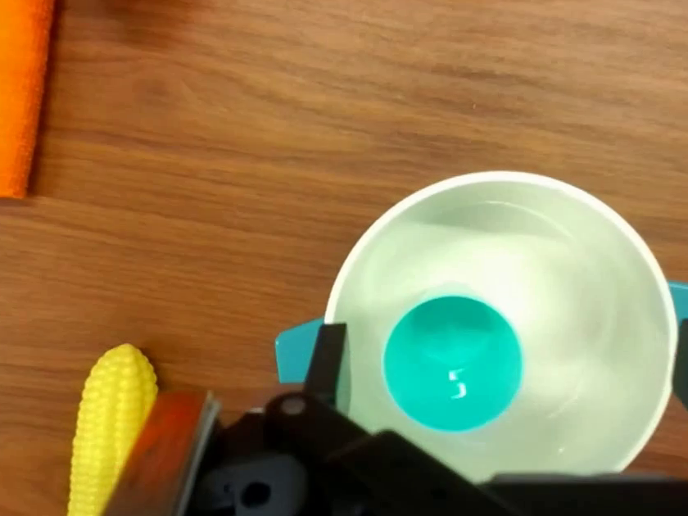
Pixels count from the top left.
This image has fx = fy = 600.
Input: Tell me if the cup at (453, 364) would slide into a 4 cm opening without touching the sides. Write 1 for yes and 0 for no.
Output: 0
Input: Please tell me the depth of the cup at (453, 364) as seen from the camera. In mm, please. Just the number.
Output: 230
